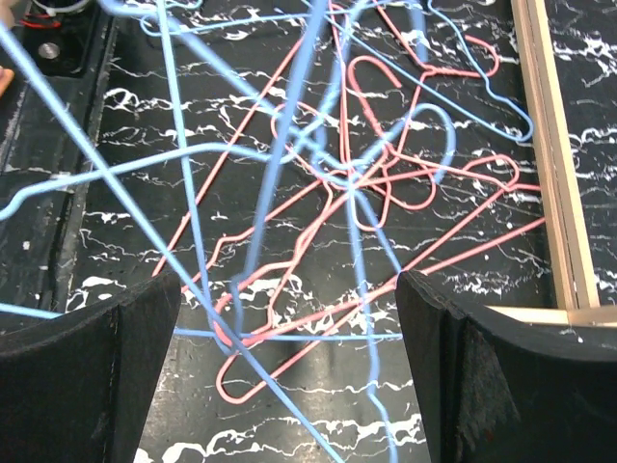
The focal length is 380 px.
Range to pixel [405, 297], in cm?
13.9
distance from camera to pixel [391, 276], in cm?
38.5
Which one is more in the foreground, pixel [178, 35] or pixel [326, 346]?
pixel [326, 346]
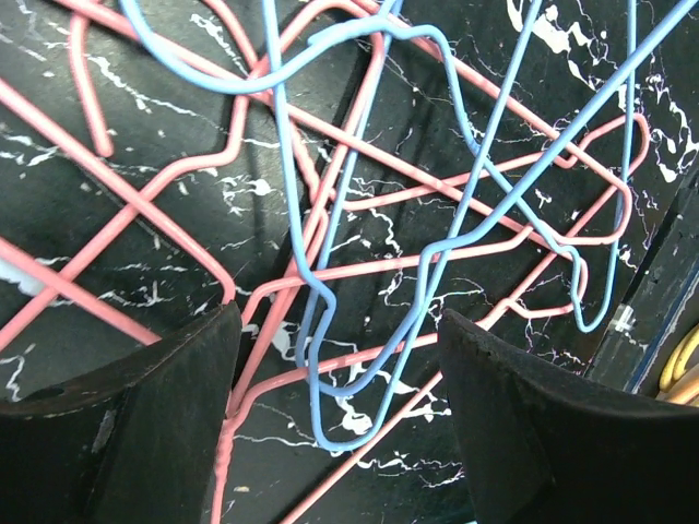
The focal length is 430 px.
Range to pixel [203, 480], in cm?
11.4
distance from camera to pixel [304, 289], in cm?
18.6
Which one is more in the foreground, pixel [74, 297] or pixel [505, 484]?
pixel [505, 484]
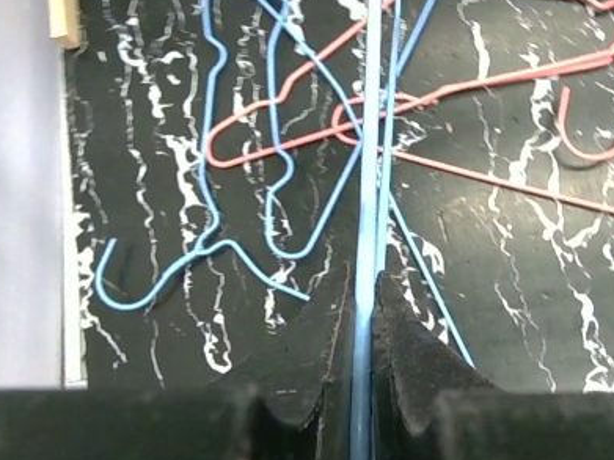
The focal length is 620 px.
Range to pixel [497, 118], in cm?
46.0
distance from camera to pixel [308, 149], in cm?
48.7
Which one is more in the foreground, pixel [88, 145] or pixel [438, 379]?
pixel [438, 379]
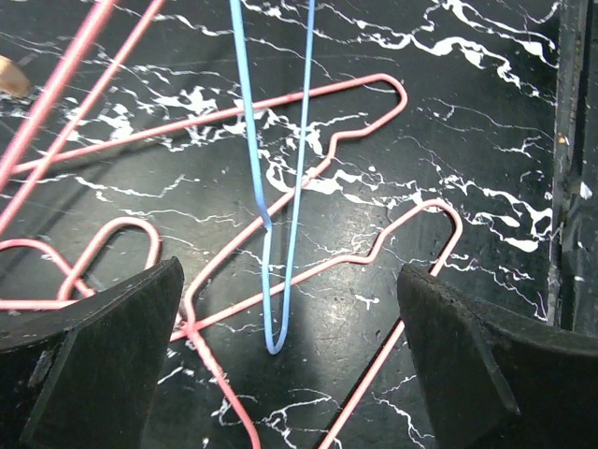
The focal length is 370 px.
Range to pixel [262, 323], in cm?
22.2
distance from camera to pixel [242, 368], in cm?
21.4
Which one is more in the foreground, pixel [94, 242] or pixel [551, 84]?
pixel [94, 242]
